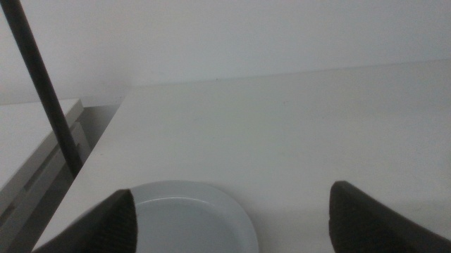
Does the dark pole appear on the left or right relative to the tool tip?
A. right
B. left
B
How far in front of the end effector tip, along its axis, is the dark pole?
A. 0.259m
B. 0.539m
A
